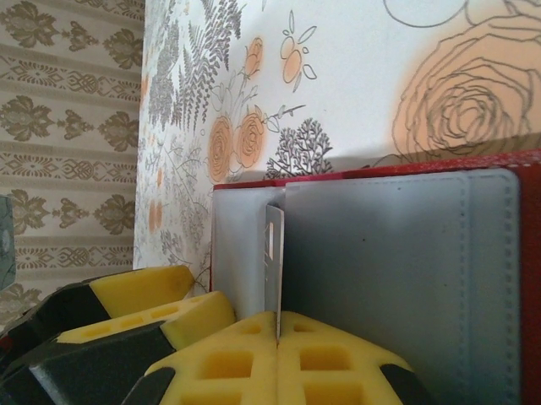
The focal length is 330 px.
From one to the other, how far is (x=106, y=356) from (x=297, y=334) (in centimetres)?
6.3

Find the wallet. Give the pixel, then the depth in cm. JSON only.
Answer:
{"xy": [380, 269], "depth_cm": 7.8}

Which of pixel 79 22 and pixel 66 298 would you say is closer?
pixel 66 298

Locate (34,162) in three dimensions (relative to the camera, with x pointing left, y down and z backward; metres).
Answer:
(0.365, -0.061, -0.500)

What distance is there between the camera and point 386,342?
7.6cm

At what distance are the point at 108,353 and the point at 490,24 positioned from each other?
12.9 centimetres

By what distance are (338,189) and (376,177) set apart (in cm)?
1.2

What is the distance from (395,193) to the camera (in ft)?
0.25

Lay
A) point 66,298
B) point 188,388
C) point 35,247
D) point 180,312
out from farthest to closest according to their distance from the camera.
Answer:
1. point 35,247
2. point 66,298
3. point 180,312
4. point 188,388

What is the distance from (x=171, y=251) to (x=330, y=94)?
226mm

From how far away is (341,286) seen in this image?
0.09 metres

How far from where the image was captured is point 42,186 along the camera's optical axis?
0.51 m

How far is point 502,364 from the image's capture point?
5.6cm

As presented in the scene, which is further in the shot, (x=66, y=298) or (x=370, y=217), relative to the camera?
(x=66, y=298)

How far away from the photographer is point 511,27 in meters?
0.06

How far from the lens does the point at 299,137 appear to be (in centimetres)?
12.1

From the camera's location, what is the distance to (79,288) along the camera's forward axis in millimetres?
200

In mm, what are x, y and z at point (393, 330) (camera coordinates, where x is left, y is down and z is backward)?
(-27, 29, -75)
